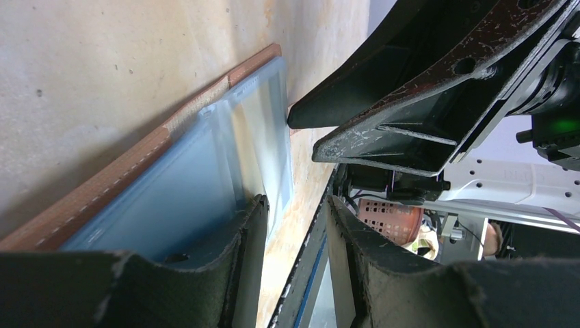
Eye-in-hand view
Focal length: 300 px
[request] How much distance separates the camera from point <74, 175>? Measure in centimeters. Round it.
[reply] In this image, the depth of point <74, 175> is roughly 7 centimeters.
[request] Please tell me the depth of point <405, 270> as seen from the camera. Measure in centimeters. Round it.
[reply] From the lens, point <405, 270> is about 6 centimeters away.
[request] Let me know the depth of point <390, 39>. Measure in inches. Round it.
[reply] From the viewpoint of this photo, point <390, 39> is 6 inches away.
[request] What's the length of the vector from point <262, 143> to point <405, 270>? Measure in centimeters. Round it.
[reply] The distance of point <262, 143> from point <405, 270> is about 10 centimeters.
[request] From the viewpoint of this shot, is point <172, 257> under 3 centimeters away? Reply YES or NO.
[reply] NO
